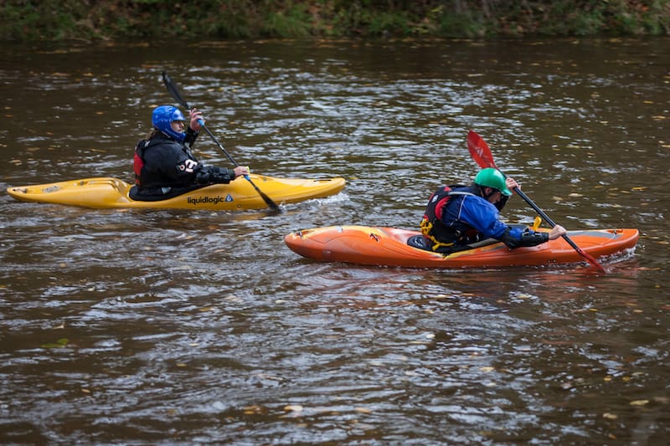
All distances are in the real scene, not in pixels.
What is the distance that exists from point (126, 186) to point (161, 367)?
8.47 meters

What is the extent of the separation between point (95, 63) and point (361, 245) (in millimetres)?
20389

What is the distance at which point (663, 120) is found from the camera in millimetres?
27703

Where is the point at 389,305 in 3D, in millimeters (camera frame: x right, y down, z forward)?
(437, 665, 14789)

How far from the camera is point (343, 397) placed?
11.6m

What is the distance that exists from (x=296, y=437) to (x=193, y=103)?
20.1 m

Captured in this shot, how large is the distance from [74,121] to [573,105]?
8.15 m

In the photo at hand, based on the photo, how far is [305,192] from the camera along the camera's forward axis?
2056 cm

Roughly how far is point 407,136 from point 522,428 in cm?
1575

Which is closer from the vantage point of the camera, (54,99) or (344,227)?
(344,227)

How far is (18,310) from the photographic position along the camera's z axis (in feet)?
46.6

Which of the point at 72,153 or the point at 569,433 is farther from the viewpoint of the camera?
the point at 72,153

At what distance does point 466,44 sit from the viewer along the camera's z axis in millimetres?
40094

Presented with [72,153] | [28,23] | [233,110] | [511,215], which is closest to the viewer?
[511,215]

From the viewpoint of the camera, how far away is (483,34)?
137ft

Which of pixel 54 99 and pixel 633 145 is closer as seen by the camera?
pixel 633 145

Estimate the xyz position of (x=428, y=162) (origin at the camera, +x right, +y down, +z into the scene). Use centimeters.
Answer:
(121, -78, 2369)

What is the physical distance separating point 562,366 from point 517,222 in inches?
260

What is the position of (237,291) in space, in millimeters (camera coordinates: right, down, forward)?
(-817, 575, 15289)

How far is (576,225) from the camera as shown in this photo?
1845cm

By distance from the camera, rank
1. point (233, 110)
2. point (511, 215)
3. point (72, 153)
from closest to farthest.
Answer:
1. point (511, 215)
2. point (72, 153)
3. point (233, 110)

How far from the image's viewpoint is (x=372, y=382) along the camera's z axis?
12.0 metres

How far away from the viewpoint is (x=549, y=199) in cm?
2039
